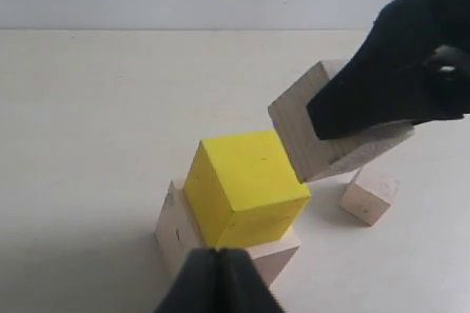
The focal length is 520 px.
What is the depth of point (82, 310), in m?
0.399
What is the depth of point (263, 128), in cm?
58.2
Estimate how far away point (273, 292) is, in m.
0.451
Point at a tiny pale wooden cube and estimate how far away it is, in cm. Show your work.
Location: (370, 194)
Endpoints: (356, 216), (383, 174)
Size in pixels = √((383 - 356)² + (216 - 174)²) = 50 px
Real size ≈ 5.0 cm
Depth = focal length · real size / size in pixels = 520 · 5.0 / 50 = 52.0 cm
